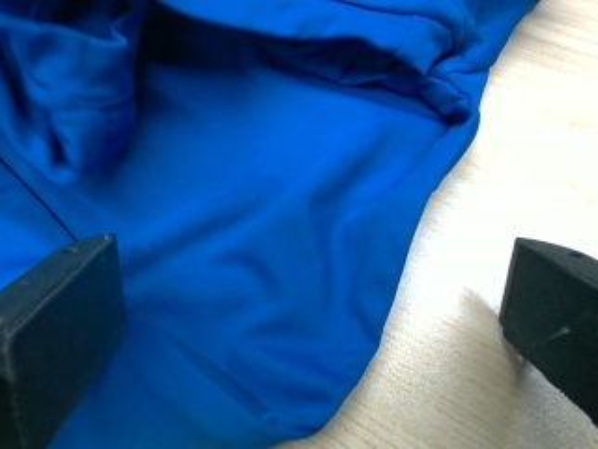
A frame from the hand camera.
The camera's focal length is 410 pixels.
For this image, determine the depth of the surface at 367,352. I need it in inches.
approximately 3.5 inches
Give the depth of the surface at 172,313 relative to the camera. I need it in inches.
approximately 3.5 inches
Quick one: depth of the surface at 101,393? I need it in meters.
approximately 0.083 meters
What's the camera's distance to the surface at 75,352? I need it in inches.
approximately 2.6 inches
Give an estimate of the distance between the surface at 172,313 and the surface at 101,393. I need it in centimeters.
approximately 2.2 centimeters
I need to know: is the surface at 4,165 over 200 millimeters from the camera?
no
